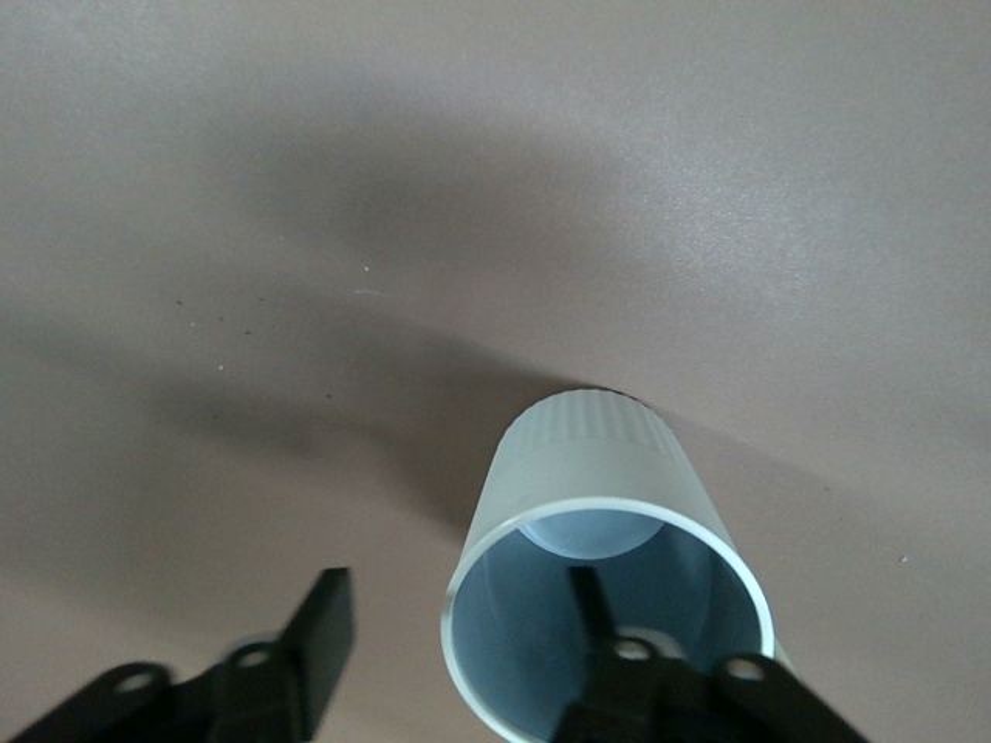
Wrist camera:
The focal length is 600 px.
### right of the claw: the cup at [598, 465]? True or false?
true

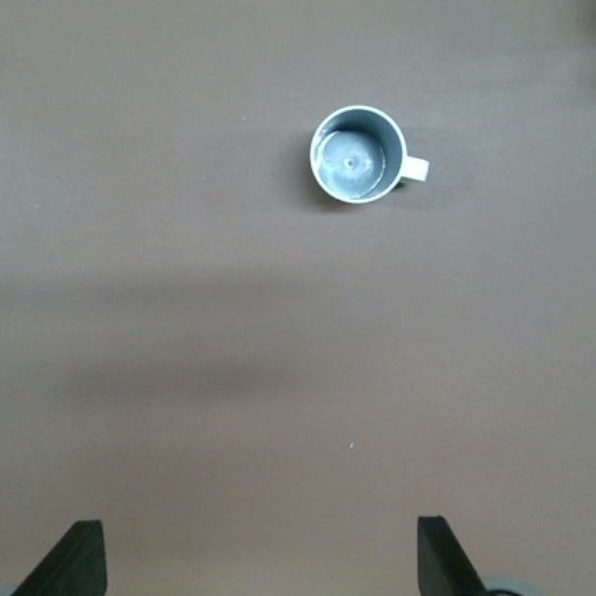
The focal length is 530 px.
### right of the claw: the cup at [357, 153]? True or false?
true

